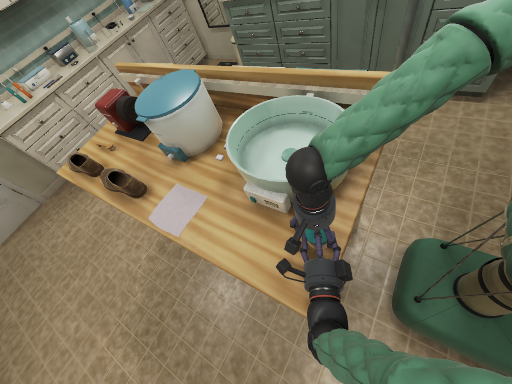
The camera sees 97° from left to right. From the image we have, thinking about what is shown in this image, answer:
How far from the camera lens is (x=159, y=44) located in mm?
2580

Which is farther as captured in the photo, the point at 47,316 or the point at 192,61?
the point at 192,61

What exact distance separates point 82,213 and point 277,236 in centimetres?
237.5

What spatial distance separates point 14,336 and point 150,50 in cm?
284.0

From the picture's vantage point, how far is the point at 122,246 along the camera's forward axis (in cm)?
188.1

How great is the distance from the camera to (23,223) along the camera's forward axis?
2.417 metres

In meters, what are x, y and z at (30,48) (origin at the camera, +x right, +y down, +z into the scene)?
(-2.074, -1.320, 2.094)

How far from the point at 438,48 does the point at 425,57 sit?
0.013 m

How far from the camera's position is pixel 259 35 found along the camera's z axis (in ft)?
6.749

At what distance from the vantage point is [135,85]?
132.2 cm

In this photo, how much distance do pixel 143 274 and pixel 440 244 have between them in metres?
1.853

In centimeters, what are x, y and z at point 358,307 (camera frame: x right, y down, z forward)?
(54.8, 61.7, 121.6)

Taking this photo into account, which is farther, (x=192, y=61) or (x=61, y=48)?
(x=192, y=61)

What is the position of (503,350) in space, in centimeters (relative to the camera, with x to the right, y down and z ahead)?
(93.0, 59.5, 85.5)

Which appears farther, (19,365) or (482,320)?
(19,365)

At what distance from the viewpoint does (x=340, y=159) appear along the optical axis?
31.7 cm

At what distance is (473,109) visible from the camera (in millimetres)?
1656

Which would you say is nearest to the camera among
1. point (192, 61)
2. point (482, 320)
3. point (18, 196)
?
point (482, 320)

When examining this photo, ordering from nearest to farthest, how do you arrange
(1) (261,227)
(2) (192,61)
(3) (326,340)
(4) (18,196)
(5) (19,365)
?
(3) (326,340) < (1) (261,227) < (5) (19,365) < (4) (18,196) < (2) (192,61)

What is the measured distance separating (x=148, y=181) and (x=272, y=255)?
617 mm

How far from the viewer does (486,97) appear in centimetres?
167.9

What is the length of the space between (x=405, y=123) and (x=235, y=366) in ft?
4.675

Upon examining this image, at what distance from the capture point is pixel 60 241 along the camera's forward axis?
2116mm
